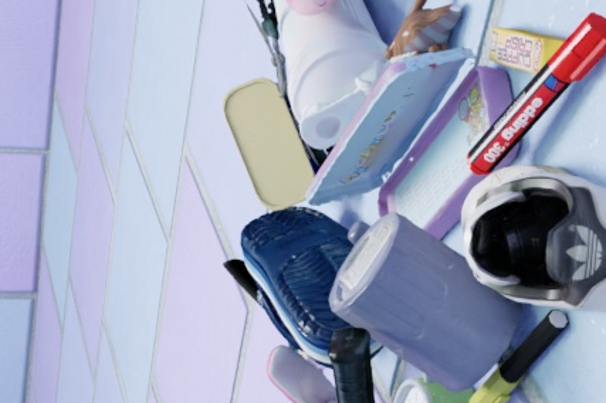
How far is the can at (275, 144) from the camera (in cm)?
119.9
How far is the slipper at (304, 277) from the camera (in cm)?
112.6
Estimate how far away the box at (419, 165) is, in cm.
96.8
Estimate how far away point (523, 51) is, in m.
0.85
